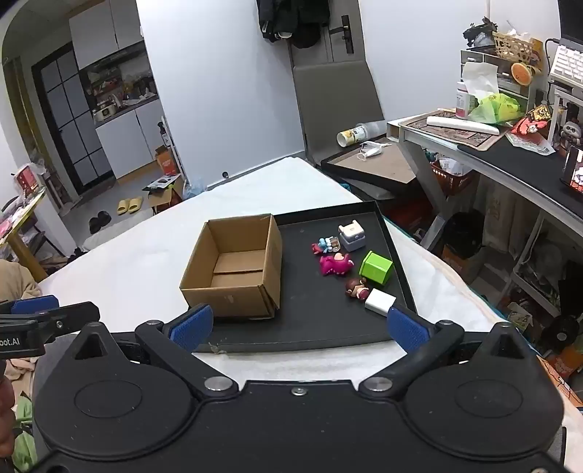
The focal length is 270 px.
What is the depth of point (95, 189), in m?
2.677
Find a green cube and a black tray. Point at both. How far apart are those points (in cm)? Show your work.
Green cube: at (375, 268), depth ≈ 47.6 cm
Black tray: at (316, 316), depth ≈ 47.4 cm
Difference across the image ≈ 13.6 cm
Depth difference = 47.6 − 47.4 = 0.2 cm
Total distance = √(difference across the image² + depth difference²) = √(13.6² + 0.2²) = 13.6 cm
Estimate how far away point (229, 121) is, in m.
1.682
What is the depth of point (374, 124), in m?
1.059
